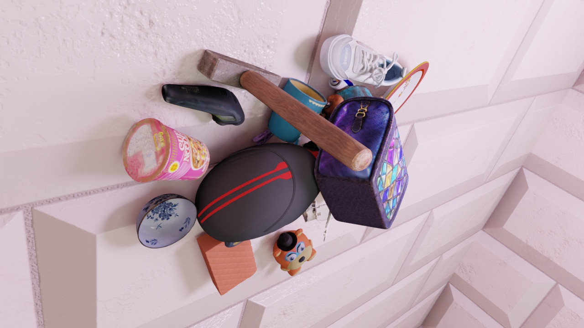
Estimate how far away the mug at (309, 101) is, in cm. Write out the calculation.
Opposite edges: (310, 86), (278, 138)
Actual size parallel to the image plane: about 11.9 cm
Size in pixels = sqrt((310 - 278)^2 + (138 - 86)^2) = 61 px
Focal length: about 420 px
Distance from the camera = focal length * actual size / size in pixels = 420 * 11.9 / 61 = 81.9 cm
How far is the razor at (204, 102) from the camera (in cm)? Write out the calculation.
Opposite edges: (162, 85), (244, 120)
Actual size parallel to the image plane: about 14.4 cm
Size in pixels = sqrt((244 - 162)^2 + (120 - 85)^2) = 89 px
Distance from the camera = focal length * actual size / size in pixels = 420 * 14.4 / 89 = 68.0 cm
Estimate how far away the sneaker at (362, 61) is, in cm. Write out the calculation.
Opposite edges: (319, 61), (397, 58)
Actual size parallel to the image plane: about 15.7 cm
Size in pixels = sqrt((397 - 319)^2 + (61 - 58)^2) = 78 px
Distance from the camera = focal length * actual size / size in pixels = 420 * 15.7 / 78 = 84.5 cm
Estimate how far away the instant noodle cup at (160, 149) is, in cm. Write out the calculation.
Opposite edges: (122, 149), (208, 150)
Actual size parallel to the image plane: about 13.7 cm
Size in pixels = sqrt((208 - 122)^2 + (150 - 149)^2) = 86 px
Distance from the camera = focal length * actual size / size in pixels = 420 * 13.7 / 86 = 66.9 cm
